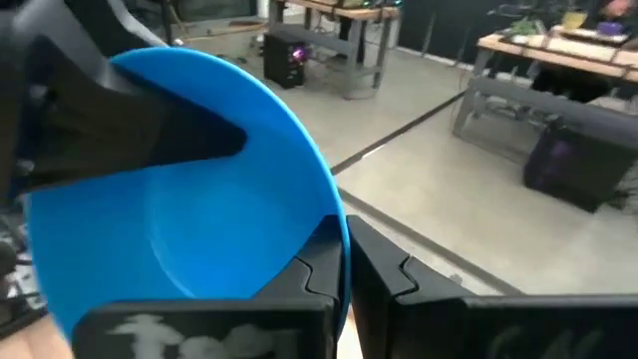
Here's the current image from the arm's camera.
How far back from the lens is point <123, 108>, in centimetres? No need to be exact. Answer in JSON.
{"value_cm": 10}
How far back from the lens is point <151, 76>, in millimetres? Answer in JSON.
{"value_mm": 106}
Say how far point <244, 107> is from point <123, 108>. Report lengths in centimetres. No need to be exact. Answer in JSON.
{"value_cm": 4}
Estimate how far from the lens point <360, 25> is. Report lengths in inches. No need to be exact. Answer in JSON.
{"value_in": 126}
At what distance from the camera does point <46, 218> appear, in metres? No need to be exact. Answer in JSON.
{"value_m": 0.12}
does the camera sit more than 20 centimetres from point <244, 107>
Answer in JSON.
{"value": false}
